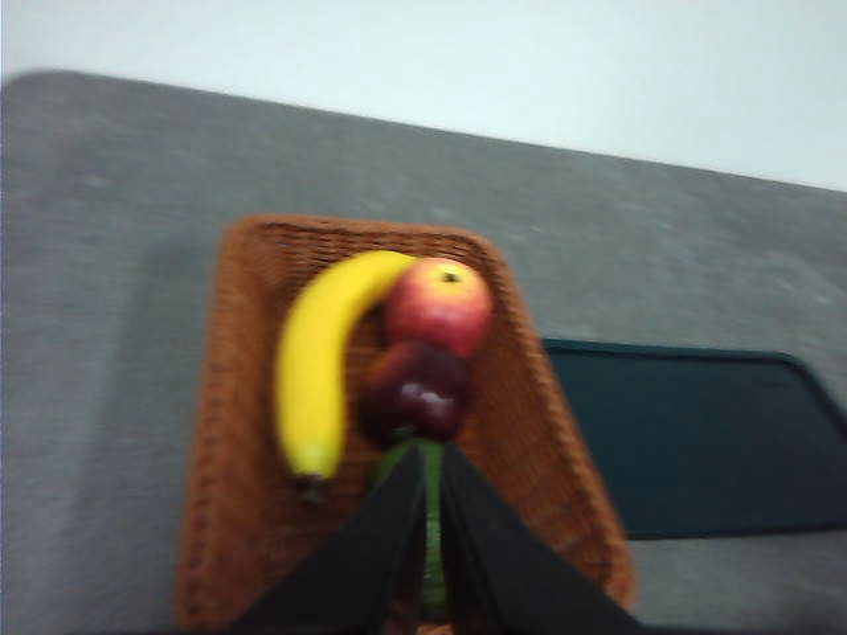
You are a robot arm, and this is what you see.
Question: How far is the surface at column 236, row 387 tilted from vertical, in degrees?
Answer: 27

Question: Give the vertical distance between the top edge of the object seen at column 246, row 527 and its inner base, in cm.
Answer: 5.4

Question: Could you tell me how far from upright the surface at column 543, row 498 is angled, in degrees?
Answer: 24

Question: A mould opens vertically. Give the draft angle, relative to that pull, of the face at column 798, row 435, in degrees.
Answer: 89

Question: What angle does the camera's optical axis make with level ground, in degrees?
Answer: 40

